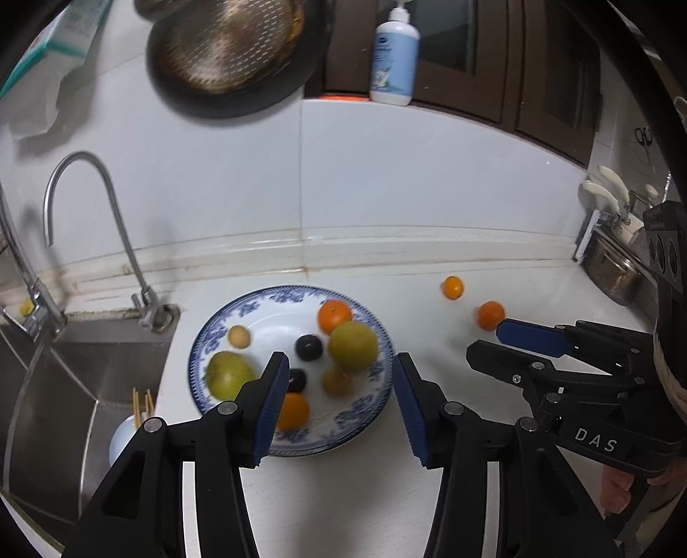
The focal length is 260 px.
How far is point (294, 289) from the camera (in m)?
0.346
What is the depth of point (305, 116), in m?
0.273
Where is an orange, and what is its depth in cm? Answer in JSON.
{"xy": [335, 312], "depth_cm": 28.6}
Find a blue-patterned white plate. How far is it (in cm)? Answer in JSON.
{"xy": [278, 314], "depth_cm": 31.9}
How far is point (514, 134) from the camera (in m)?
0.373
